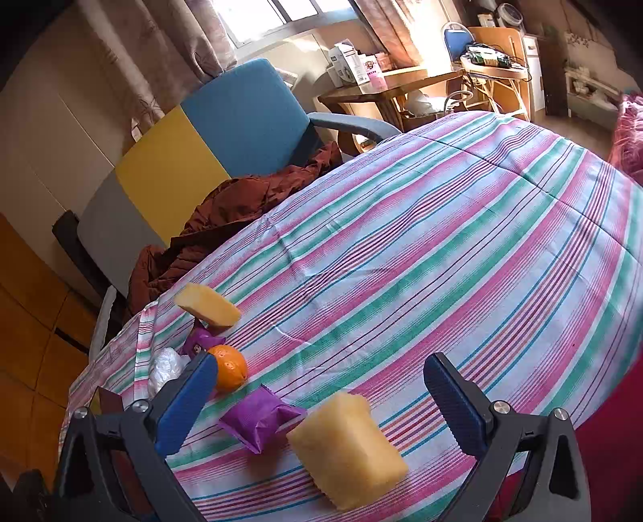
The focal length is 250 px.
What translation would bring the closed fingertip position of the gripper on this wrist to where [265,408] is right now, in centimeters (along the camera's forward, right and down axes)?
(5.1, -4.6, 6.8)

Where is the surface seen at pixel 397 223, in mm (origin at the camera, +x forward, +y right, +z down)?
(288, 94, -72)

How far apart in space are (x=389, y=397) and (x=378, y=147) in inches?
17.38

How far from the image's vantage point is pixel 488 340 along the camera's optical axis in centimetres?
16.3

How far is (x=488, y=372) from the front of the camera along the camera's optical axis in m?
0.148

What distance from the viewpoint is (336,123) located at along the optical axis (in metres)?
0.664

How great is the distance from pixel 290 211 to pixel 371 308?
245 millimetres

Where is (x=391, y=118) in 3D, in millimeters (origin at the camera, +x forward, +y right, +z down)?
(700, 246, -567)

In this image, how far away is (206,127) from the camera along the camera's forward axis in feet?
2.327

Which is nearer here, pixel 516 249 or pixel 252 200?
pixel 516 249

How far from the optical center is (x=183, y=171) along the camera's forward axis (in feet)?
2.483

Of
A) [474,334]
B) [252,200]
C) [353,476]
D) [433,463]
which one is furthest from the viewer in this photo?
[252,200]

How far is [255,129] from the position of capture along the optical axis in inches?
30.15

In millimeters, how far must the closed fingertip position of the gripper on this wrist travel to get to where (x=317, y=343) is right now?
110

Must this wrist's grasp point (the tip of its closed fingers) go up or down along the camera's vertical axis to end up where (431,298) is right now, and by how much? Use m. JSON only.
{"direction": "up", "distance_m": 0.021}

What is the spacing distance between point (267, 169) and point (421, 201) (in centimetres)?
73.0

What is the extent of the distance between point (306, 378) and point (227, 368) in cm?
7.7

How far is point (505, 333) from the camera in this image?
158 millimetres

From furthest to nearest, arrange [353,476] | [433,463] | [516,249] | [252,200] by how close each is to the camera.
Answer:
[252,200]
[516,249]
[433,463]
[353,476]

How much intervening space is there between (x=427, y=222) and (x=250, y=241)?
0.912 ft

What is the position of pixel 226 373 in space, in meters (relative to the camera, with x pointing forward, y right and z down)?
(0.217, -0.091, 0.089)

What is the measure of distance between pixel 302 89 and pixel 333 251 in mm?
1152

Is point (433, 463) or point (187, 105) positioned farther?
point (187, 105)

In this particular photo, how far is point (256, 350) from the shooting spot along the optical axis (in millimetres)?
262

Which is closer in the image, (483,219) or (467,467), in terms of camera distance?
(467,467)

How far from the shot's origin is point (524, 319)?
15.4 cm

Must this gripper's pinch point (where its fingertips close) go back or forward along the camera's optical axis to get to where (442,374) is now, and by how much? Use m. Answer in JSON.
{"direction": "back", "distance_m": 0.037}
